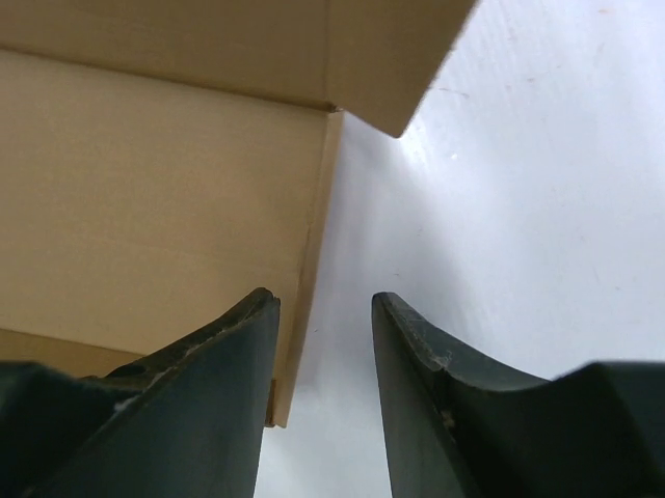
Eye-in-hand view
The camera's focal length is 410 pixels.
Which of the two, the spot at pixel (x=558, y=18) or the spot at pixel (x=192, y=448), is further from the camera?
The spot at pixel (x=558, y=18) is the more distant one.
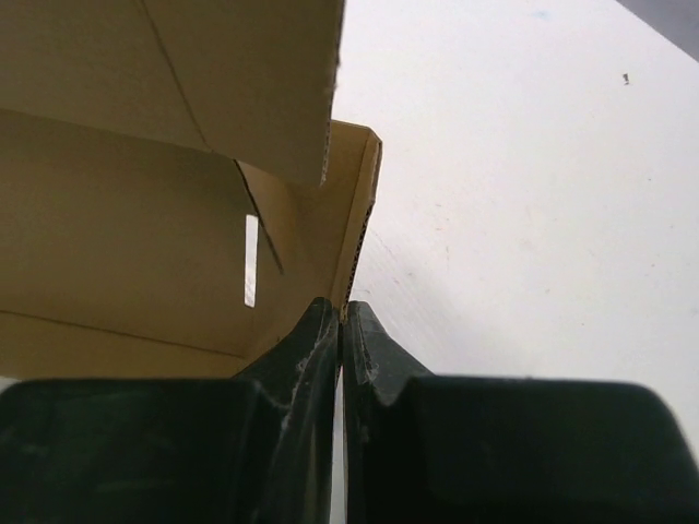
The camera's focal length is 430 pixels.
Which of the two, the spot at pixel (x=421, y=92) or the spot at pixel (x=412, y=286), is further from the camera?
The spot at pixel (x=421, y=92) is the more distant one.
